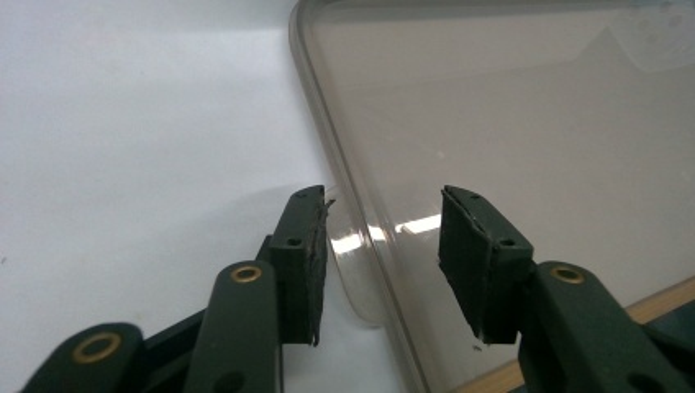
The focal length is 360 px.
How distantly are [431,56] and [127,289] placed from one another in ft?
0.48

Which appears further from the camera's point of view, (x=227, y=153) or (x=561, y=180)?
(x=561, y=180)

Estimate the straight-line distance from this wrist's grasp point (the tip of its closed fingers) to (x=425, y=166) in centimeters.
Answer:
2.6

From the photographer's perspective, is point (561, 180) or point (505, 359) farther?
point (561, 180)

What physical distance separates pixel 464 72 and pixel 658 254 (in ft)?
0.35

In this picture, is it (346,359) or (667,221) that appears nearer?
(346,359)

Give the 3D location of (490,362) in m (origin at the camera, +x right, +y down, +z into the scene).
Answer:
(0.039, 0.046, 0.097)

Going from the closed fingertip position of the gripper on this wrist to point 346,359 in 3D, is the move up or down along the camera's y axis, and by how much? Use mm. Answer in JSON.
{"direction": "down", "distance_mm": 37}

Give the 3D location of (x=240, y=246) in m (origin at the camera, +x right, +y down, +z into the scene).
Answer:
(-0.033, 0.015, 0.107)

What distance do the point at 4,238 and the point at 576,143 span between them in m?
0.21

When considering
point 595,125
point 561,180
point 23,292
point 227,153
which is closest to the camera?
point 23,292

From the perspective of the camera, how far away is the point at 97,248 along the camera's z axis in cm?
9.9

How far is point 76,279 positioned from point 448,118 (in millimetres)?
132

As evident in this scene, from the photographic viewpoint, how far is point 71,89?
0.12 metres

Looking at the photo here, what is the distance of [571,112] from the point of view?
165mm

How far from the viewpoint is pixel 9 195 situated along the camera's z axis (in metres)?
0.10

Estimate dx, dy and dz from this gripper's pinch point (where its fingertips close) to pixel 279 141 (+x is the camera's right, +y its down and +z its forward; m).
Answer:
(-0.034, -0.027, 0.012)

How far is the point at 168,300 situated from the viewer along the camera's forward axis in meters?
0.10

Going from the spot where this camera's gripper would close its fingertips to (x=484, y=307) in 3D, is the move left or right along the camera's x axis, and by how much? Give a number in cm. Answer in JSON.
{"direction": "right", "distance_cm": 1.7}

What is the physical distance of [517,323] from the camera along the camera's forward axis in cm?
7.0

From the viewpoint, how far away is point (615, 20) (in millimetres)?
210

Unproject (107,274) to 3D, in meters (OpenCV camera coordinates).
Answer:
(-0.066, 0.021, 0.097)

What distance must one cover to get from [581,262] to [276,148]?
0.11 metres

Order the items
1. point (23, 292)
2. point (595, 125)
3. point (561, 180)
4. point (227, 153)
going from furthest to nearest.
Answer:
point (595, 125) → point (561, 180) → point (227, 153) → point (23, 292)

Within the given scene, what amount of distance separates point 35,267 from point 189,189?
0.142 ft

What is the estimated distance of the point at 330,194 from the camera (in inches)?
4.13

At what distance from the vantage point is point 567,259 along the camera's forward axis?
12.3 centimetres
